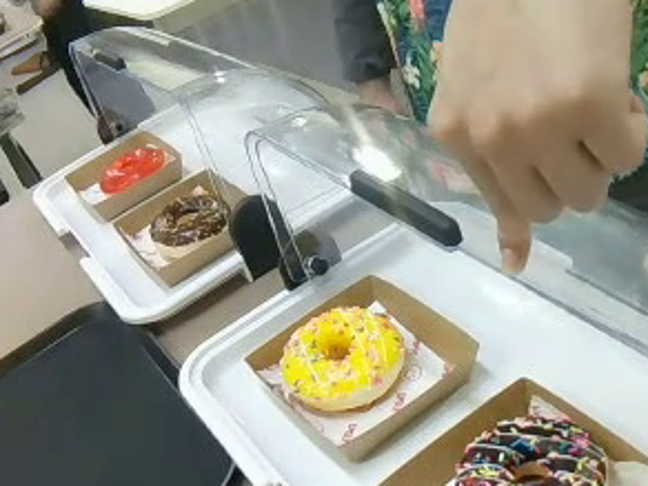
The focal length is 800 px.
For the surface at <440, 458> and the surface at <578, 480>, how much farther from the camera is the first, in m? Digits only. 0.072
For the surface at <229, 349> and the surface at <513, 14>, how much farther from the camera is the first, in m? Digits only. 0.375
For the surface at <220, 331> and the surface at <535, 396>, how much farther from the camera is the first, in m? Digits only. 0.210
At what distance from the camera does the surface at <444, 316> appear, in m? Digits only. 0.638
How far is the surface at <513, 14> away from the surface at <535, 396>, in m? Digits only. 0.300
